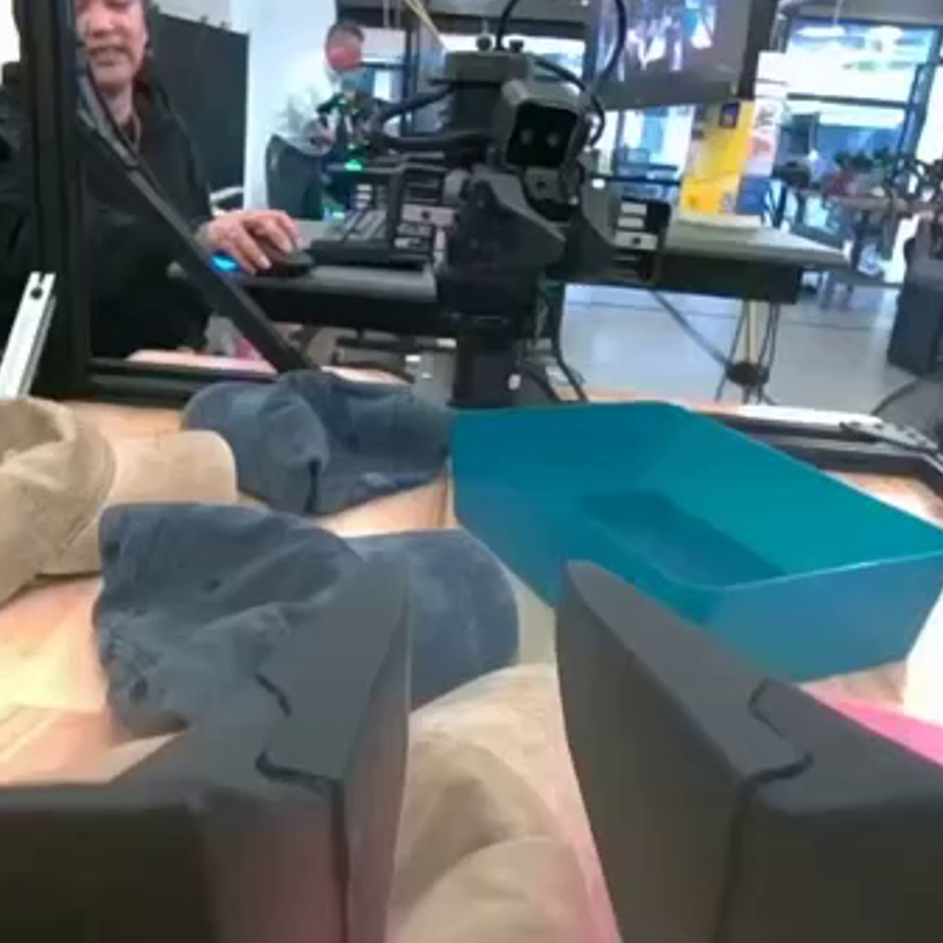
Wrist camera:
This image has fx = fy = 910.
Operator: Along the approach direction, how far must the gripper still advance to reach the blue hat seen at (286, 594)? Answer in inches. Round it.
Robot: 11 in
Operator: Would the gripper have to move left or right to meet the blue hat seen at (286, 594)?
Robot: Left
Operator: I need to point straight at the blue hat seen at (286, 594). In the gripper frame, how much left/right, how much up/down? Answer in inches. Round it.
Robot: 3 in to the left, 6 in down
